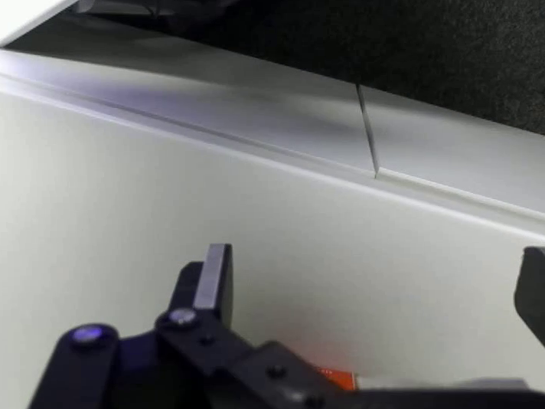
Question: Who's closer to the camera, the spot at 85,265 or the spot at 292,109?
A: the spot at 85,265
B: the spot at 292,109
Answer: A: the spot at 85,265

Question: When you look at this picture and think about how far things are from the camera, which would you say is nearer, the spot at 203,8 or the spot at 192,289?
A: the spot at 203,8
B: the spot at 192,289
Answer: B: the spot at 192,289

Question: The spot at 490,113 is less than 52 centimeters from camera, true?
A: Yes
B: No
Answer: B: No

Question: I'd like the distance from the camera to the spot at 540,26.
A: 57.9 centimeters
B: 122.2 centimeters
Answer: B: 122.2 centimeters

